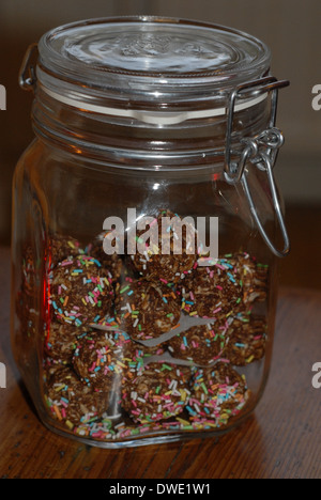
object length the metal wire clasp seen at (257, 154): 7.4 cm
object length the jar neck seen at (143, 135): 9.5 cm
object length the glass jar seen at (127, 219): 18.8 cm
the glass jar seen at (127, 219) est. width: 11.9 cm
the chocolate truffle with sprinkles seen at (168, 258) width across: 2.9 cm
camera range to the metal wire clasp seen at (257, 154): 50.0 cm
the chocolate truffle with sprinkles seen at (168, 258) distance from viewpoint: 49.6 cm
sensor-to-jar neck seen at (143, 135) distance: 49.0 cm
